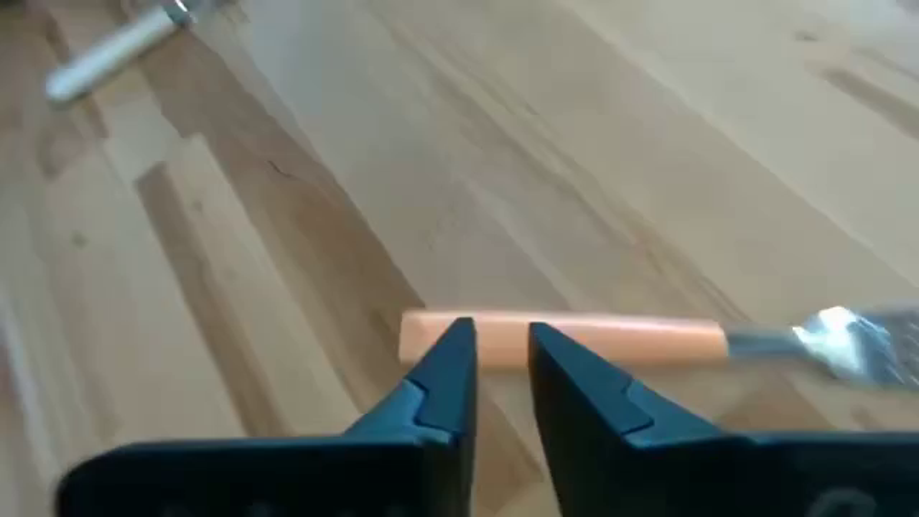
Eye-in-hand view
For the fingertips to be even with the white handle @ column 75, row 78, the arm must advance 196 millimeters.
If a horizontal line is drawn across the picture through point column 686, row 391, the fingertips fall above it.
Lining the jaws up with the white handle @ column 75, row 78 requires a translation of 242 millimeters left and 59 millimeters up.
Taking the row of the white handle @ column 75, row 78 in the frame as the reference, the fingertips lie below it.
